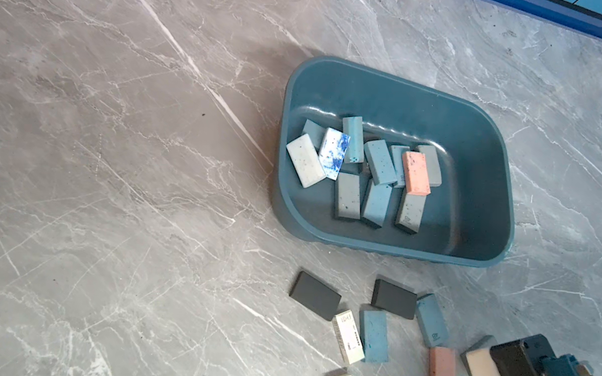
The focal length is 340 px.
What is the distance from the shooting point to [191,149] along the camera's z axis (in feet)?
1.041

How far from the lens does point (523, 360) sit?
0.217 metres

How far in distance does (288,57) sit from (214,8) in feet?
0.302

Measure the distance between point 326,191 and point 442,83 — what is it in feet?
0.779

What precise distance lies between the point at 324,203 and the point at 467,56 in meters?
0.319

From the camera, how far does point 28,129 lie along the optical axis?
0.274 metres

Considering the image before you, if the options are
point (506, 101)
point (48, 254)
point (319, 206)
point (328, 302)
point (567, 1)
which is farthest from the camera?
point (567, 1)

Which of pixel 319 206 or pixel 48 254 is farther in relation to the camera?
pixel 319 206

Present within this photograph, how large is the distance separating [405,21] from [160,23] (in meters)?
0.313

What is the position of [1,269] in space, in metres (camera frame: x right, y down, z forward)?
(-0.224, 0.057, 0.239)

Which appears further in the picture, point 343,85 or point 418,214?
point 418,214

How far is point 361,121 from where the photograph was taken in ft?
1.206

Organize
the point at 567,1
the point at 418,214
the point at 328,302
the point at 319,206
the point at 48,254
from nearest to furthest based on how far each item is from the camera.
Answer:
the point at 48,254 < the point at 328,302 < the point at 319,206 < the point at 418,214 < the point at 567,1

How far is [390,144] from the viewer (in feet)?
1.299

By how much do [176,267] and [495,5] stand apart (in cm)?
59.0

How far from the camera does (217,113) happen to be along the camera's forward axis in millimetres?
337

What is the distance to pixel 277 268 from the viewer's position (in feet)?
1.024

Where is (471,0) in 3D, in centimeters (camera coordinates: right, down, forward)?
(25.4, -26.2, 53.7)

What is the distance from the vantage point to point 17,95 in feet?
0.916

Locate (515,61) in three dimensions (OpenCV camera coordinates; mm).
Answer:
(319, -174, 532)

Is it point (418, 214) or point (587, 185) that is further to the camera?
point (587, 185)

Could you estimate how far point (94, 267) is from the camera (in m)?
0.261

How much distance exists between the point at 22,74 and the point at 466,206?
0.452m
